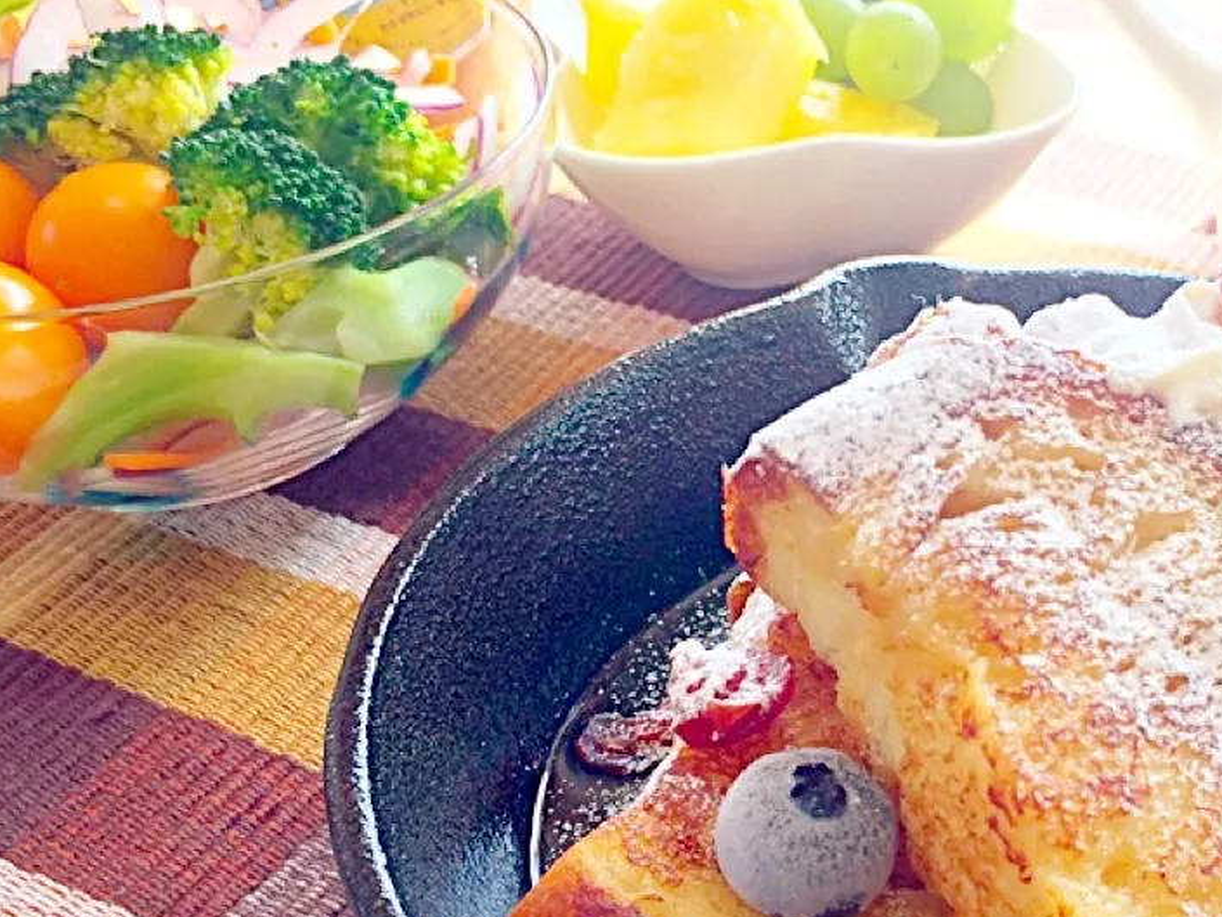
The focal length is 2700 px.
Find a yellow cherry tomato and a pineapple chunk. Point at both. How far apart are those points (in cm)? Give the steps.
Yellow cherry tomato: pixel (110, 241), depth: about 40.9 cm
Pineapple chunk: pixel (715, 59), depth: about 46.3 cm
Offset across the image: about 9.7 cm
Depth offset = 46.3 - 40.9 = 5.4 cm
Total distance = sqrt(offset across the image^2 + depth offset^2) = sqrt(9.7^2 + 5.4^2) = 11.1 cm
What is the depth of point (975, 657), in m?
0.323
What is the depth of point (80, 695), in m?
0.389
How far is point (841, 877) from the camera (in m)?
0.325
